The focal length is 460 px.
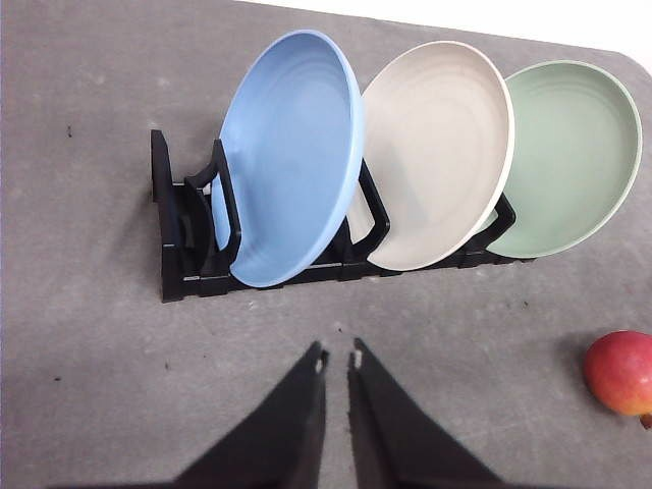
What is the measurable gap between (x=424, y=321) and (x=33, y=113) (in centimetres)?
43.5

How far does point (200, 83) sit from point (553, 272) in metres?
0.473

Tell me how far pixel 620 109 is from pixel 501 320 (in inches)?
8.98

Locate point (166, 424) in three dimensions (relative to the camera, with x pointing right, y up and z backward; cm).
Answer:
(-12.4, -13.0, -33.5)

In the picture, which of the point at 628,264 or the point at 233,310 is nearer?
the point at 233,310

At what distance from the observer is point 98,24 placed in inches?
22.06

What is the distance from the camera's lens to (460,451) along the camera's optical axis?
0.249ft

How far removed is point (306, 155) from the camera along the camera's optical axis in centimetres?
37.9

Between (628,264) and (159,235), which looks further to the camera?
(628,264)

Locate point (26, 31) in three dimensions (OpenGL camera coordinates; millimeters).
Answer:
(-352, 240, -521)

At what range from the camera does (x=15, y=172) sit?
0.414 meters

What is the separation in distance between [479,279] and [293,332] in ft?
0.721

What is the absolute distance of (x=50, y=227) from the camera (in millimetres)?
394

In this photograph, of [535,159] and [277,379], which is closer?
[277,379]

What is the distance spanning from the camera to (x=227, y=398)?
35.6 cm

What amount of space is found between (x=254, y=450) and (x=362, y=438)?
2.8 cm

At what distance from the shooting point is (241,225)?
1.395ft

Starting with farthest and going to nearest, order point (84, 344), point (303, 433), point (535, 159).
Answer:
1. point (535, 159)
2. point (84, 344)
3. point (303, 433)

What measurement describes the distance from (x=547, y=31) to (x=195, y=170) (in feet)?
2.558

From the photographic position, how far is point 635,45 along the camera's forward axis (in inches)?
39.71

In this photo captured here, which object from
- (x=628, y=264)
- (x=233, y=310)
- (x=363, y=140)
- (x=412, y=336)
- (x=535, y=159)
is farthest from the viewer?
(x=628, y=264)

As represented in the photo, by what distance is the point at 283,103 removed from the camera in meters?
0.409

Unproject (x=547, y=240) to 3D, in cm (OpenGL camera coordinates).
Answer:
(20.6, 0.3, -46.0)
